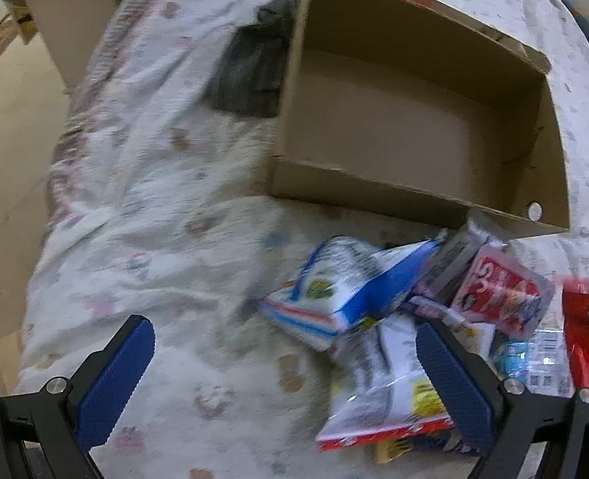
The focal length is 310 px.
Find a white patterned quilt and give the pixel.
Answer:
(162,230)
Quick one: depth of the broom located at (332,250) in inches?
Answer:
broom not found
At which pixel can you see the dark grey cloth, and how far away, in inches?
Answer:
(252,64), 10.7 inches
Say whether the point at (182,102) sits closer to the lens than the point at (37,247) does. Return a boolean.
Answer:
true
